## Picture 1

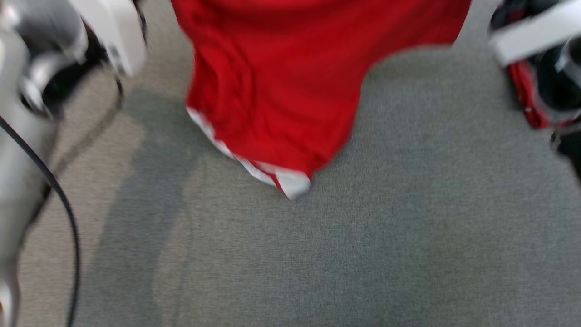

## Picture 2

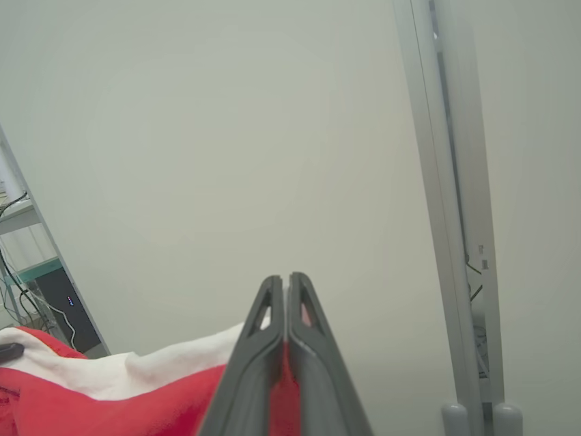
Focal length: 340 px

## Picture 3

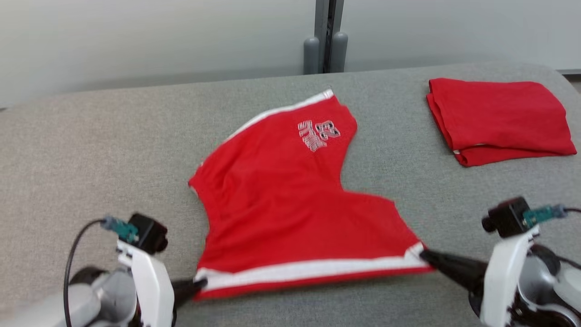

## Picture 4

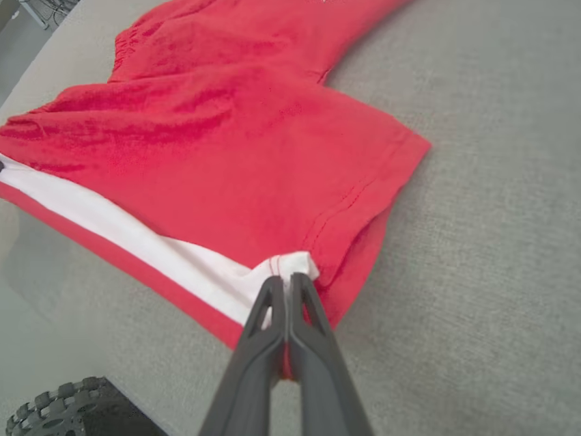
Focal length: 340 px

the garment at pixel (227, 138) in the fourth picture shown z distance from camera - 7.9 inches
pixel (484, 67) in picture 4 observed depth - 6.9 inches
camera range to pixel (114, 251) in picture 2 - 31.6 inches
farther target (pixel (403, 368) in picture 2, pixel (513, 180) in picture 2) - pixel (403, 368) in picture 2
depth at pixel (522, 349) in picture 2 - 18.6 inches
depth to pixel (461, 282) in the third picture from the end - 19.0 inches
